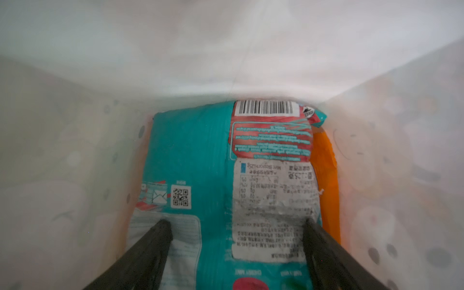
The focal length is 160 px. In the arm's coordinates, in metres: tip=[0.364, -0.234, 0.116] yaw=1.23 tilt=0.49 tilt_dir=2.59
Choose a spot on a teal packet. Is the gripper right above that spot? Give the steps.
Teal packet: pixel (229, 182)
Going straight down, the gripper lands at: (233, 231)
Error right in the image ≈ -0.002 m
Error up in the image ≈ 0.028 m
Image right, in the arm's axes = (cos(yaw), sin(yaw)) = (cos(1.23), sin(1.23)) = (0.334, 0.942)
Image up, in the arm's axes = (-sin(yaw), cos(yaw)) = (-0.942, 0.334)
Move = error right × image right + error up × image up = -0.002 × (0.334, 0.942) + 0.028 × (-0.942, 0.334) = (-0.027, 0.007) m
Target = tip + move = (0.364, -0.234) + (-0.027, 0.007) = (0.337, -0.227) m
Distance to move = √((-0.027)² + 0.007²) = 0.028 m
Lined up (within 0.02 m)? 0.028 ≥ 0.02, so no
